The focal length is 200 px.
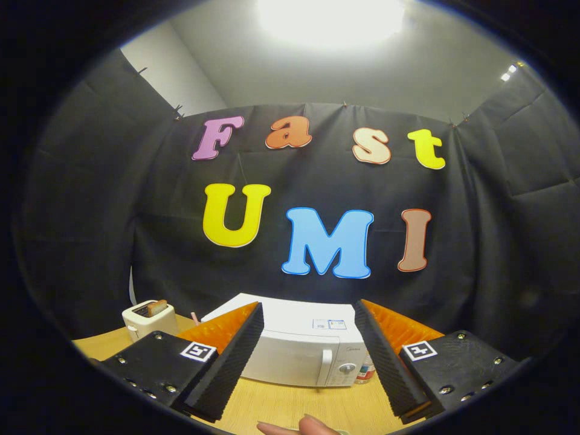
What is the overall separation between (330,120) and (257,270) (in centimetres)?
87.4

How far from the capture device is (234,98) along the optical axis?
1957mm

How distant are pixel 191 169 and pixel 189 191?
0.142 m

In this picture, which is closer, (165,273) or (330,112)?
(165,273)

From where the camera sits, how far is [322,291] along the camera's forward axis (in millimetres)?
688

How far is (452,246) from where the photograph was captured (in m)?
0.629

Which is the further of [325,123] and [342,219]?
[325,123]

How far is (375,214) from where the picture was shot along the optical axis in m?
0.716

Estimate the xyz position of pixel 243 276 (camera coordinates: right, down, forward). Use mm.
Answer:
(-192, 269, 754)

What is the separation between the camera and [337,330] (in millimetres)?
391

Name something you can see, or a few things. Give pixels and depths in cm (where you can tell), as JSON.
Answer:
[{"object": "small white toaster", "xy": [148, 319]}, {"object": "small bottle", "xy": [365, 373]}, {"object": "white microwave", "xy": [298, 350], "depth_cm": 33.3}, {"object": "vertical handle", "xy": [325, 365], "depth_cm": 31.0}, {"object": "wooden table", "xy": [289, 408]}]

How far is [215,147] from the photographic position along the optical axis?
0.932 metres

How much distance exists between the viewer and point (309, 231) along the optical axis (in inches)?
29.23

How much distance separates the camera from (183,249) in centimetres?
80.8

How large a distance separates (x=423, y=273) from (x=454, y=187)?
48.9 cm

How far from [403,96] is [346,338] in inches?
90.08

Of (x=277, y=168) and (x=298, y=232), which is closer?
(x=298, y=232)

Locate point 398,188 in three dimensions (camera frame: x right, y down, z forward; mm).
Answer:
(446, -143, 728)
